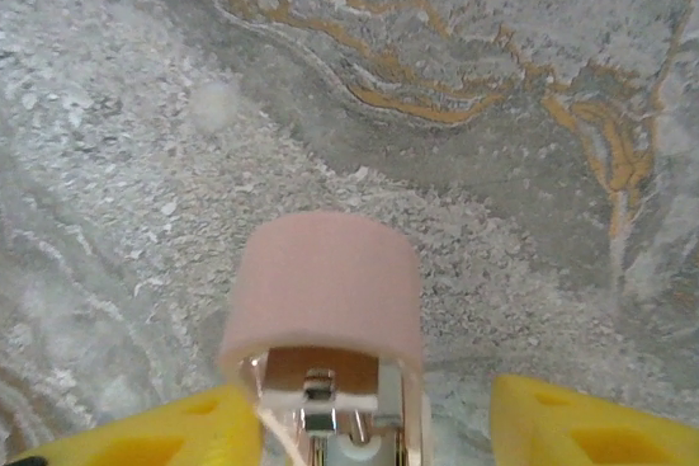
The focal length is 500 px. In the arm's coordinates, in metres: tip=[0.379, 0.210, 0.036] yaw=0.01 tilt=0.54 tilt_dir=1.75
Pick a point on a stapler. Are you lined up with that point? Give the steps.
Stapler: at (326, 291)
Spot straight below the gripper: (376, 402)
Gap right in the picture ≈ 0.000 m
Gap up in the picture ≈ 0.024 m
Picture right, in the arm's axes = (cos(yaw), sin(yaw)) = (cos(0.01), sin(0.01)) = (1.000, 0.010)
Picture up, in the arm's axes = (-sin(yaw), cos(yaw)) = (-0.010, 1.000)
Move = gap right × picture right + gap up × picture up = 0.000 × (1.000, 0.010) + 0.024 × (-0.010, 1.000) = (0.000, 0.024) m
Goal = tip + move = (0.379, 0.210) + (0.000, 0.024) = (0.379, 0.234) m
Length of the move = √(0.000² + 0.024²) = 0.024 m
Lined up (within 0.02 m)? 0.024 ≥ 0.02, so no
